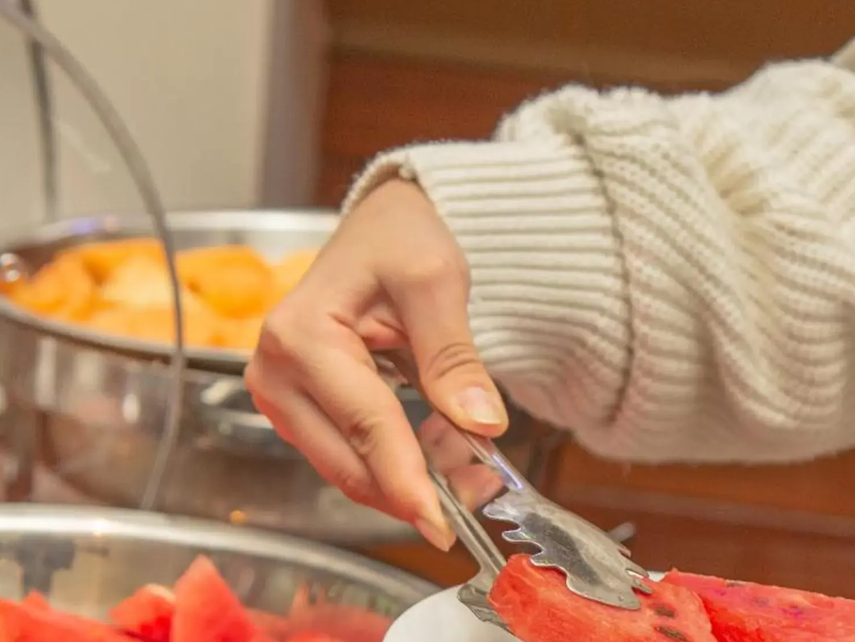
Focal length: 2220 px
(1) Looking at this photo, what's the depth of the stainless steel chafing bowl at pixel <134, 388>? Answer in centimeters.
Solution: 107 cm
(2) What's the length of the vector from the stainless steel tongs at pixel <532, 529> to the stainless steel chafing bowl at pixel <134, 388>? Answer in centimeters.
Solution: 41 cm
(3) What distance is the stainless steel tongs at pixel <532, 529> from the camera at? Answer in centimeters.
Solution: 70 cm
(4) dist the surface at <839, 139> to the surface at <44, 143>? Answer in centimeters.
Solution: 52 cm
